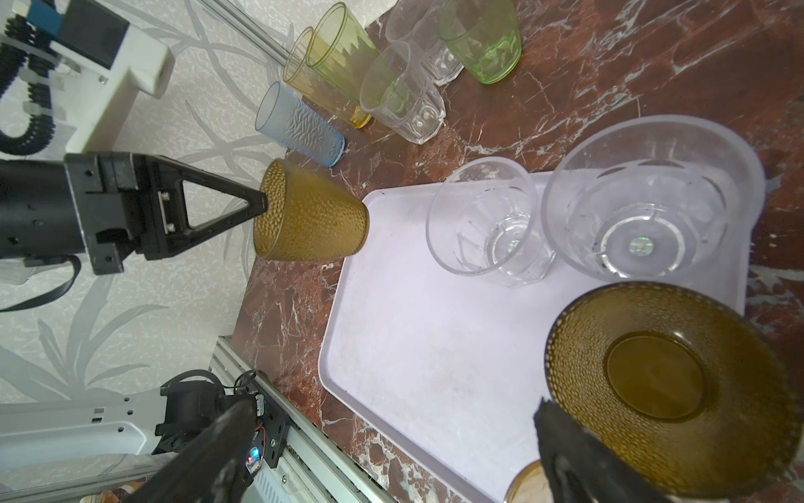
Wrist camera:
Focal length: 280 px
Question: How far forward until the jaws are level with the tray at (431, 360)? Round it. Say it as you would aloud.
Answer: Sixteen centimetres.

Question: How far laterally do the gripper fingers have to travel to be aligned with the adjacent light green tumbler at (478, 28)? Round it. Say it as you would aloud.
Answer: Nine centimetres right.

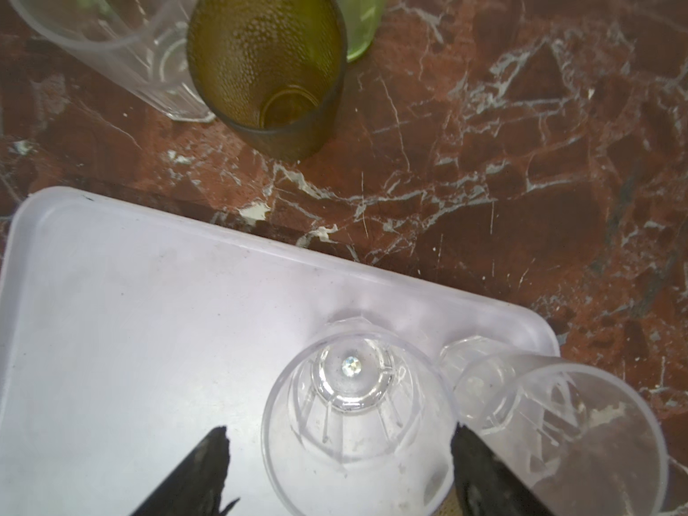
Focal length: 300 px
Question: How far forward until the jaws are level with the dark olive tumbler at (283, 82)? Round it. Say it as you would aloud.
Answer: Seventeen centimetres.

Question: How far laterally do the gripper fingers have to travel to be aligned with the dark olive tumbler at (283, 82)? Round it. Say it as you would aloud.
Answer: Three centimetres left.

